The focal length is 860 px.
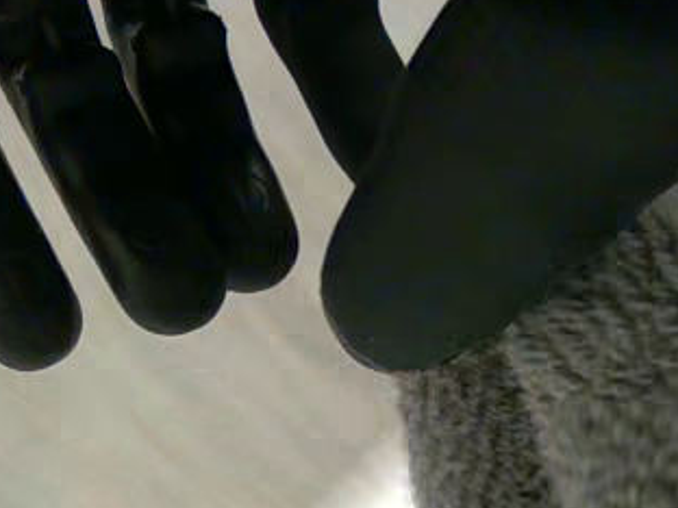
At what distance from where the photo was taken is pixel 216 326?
61.0 centimetres

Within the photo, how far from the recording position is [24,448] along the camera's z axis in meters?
0.552

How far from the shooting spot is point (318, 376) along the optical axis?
2.066ft

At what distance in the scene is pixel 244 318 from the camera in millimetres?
618

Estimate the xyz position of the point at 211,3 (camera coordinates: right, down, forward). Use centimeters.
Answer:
(-9.6, -18.6, 65.0)

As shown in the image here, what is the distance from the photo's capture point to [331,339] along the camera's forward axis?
0.637 meters

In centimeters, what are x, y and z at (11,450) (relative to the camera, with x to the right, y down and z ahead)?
(-22.0, 13.2, 54.9)

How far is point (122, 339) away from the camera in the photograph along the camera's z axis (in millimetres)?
586

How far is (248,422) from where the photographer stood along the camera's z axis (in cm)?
60.7

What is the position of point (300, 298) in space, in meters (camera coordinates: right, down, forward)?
(-0.029, 0.034, 0.635)

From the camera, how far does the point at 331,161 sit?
66.0 centimetres

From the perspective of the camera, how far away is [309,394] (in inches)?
24.63
